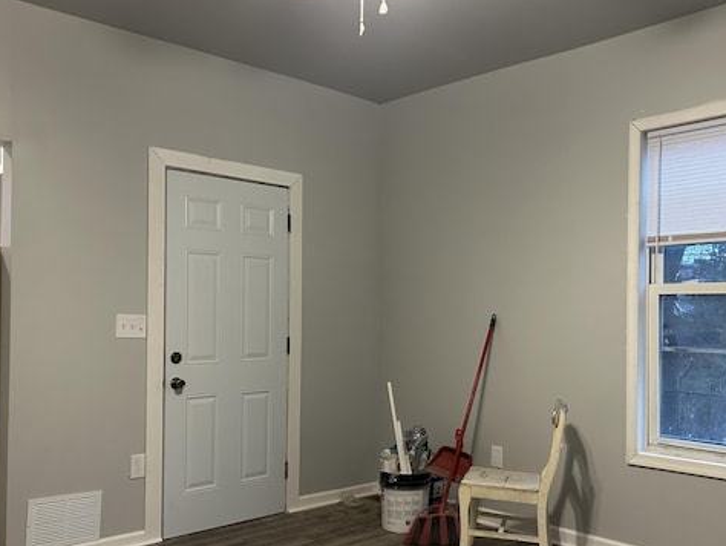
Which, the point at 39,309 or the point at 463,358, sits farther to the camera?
the point at 463,358

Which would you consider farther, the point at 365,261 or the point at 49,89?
the point at 365,261

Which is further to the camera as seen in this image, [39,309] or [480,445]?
[480,445]

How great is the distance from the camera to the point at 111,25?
12.3ft

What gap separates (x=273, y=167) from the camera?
4399 mm

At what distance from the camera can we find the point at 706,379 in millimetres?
3317

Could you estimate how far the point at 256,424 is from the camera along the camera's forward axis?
4256 mm

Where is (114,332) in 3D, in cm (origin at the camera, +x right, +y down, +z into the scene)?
(-127, 31, 372)

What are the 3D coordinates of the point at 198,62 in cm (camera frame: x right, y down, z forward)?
(-91, -117, 408)

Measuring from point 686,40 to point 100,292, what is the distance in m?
3.14

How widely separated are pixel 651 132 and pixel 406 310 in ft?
6.31

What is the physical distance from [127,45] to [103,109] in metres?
0.37

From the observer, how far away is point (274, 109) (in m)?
4.43

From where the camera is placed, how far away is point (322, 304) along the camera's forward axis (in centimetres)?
462

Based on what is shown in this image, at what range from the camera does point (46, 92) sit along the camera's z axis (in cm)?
358

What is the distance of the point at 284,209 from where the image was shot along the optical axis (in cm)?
444

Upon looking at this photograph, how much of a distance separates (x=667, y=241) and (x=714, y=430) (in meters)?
0.93

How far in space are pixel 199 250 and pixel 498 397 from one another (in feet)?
6.25

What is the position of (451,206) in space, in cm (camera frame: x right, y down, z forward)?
(56, -42, 448)

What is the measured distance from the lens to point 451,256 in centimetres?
446

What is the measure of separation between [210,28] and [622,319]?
257 cm
